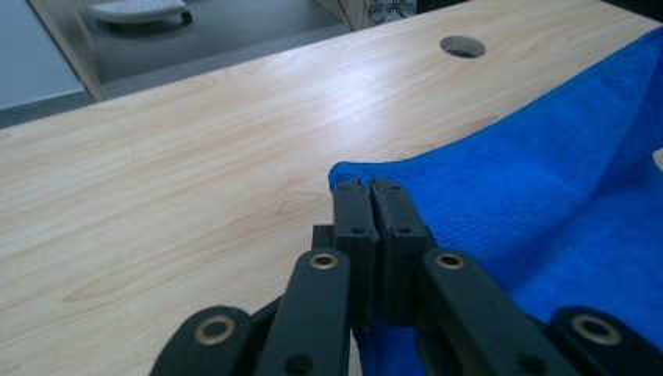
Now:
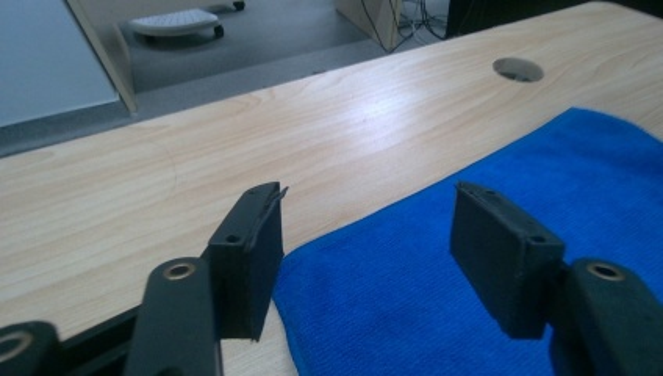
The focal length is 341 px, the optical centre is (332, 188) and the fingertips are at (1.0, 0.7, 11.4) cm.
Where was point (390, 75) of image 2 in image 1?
[343, 54]
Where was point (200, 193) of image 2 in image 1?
[158, 167]
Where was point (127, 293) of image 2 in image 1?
[88, 258]
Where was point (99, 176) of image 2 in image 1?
[57, 154]
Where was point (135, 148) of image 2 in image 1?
[92, 127]
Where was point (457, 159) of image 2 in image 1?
[400, 128]
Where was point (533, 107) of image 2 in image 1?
[474, 80]
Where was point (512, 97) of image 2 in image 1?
[454, 72]
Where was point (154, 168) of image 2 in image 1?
[112, 145]
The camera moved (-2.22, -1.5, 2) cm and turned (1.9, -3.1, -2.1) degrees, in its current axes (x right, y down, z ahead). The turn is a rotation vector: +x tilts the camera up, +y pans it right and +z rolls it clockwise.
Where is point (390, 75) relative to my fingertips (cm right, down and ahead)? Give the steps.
Same point in image 1: (343, 54)
Lens distortion: small
Corrected for the turn = (343, 54) rotated by (-1.9, 3.1, 2.1) degrees = (366, 67)
Shift in x = 366 - 390 = -24 px
Pixels from centre = 366 - 332 = 34 px
Depth = (focal length * move right - pixels from centre * move ahead) / shift = (341 * (-2.22) - 34 * 2) / (-24) = (-757.02 - 68) / (-24) = -825.02 / (-24) = 34.4 cm
Right of the camera = (x - centre x) * depth / focal length = (390 - 332) * 34.4 / 341 = 5.9 cm
Down from the camera = (y - centre y) * depth / focal length = (75 - 188) * 34.4 / 341 = -11.4 cm
From the fingertips = (right, down, depth) - fingertips = (5.9, -11.4, 34.4) - (1.0, 0.7, 11.4) = (4.9, -12.1, 23.0) cm
If I closed now, would that point be between the fingertips? no
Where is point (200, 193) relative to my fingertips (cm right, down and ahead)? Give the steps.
Same point in image 1: (158, 167)
Lens distortion: small
Corrected for the turn = (158, 167) rotated by (-1.9, 3.1, 2.1) degrees = (182, 173)
Shift in y = 173 - 193 = -20 px
Pixels from centre = 173 - 188 = -15 px
Depth = (focal length * move down - pixels from centre * move ahead) / shift = (341 * (-1.5) - (-15) * 2) / (-20) = (-511.5 - (-30)) / (-20) = -481.5 / (-20) = 24.1 cm
Right of the camera = (x - centre x) * depth / focal length = (200 - 332) * 24.1 / 341 = -9.3 cm
Down from the camera = (y - centre y) * depth / focal length = (193 - 188) * 24.1 / 341 = 0.4 cm
From the fingertips = (right, down, depth) - fingertips = (-9.3, 0.4, 24.1) - (1.0, 0.7, 11.4) = (-10.3, -0.3, 12.7) cm
If I closed now, would that point be between the fingertips? no
